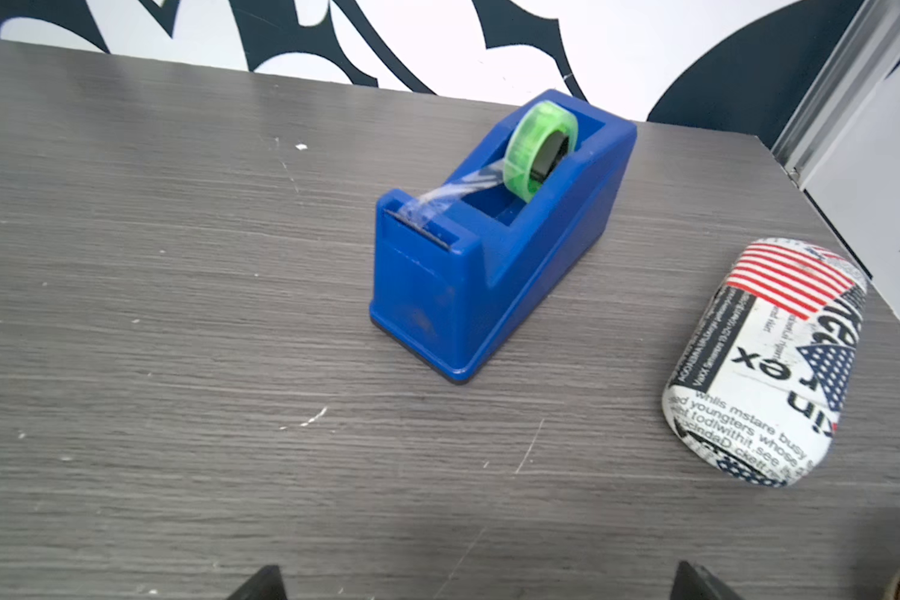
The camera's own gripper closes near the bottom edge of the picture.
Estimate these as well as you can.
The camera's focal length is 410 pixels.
Q: How should I move — left/right, up/down — so the gripper aims at the green tape roll? No need to be exact.
A: Right by 22 mm, up by 86 mm
Q: Tool tip moves 300 mm along its heading. Still short of the green tape roll afterwards?
A: No
